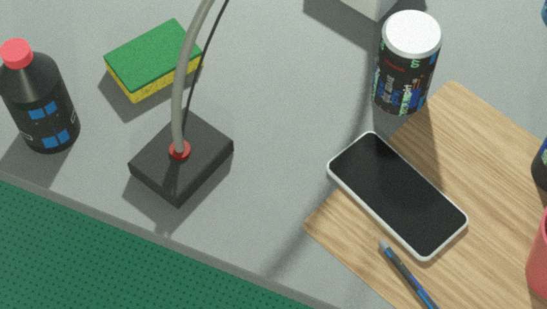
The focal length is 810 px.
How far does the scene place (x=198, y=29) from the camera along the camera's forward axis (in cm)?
79.3

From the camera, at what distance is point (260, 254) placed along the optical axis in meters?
0.874

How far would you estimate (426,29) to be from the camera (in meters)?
0.870

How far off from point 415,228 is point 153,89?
0.350 metres

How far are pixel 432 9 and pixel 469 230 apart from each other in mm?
311

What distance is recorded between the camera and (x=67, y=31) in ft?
3.368

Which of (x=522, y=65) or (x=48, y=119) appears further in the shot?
(x=522, y=65)

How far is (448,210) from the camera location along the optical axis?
35.01 inches

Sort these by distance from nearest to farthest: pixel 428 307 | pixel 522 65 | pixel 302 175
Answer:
1. pixel 428 307
2. pixel 302 175
3. pixel 522 65

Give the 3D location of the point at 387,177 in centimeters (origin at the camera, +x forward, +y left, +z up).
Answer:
(91.0, -12.8, -2.6)

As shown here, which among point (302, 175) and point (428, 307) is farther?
point (302, 175)

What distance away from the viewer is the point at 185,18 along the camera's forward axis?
1037 mm

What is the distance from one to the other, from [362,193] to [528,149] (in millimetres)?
205

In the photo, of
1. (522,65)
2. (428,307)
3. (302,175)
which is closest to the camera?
(428,307)

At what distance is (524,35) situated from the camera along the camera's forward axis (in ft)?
3.346

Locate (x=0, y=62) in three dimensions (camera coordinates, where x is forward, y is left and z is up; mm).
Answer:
(1003, 338, 114)

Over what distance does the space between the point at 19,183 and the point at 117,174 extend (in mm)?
117

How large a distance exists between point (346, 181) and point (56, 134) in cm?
33.0

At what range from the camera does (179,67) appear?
2.672 feet

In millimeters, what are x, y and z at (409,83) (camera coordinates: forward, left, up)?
(896, -151, 79)

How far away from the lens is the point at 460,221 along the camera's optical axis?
883 millimetres

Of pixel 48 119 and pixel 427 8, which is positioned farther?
pixel 427 8

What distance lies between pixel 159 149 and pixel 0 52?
7.83 inches
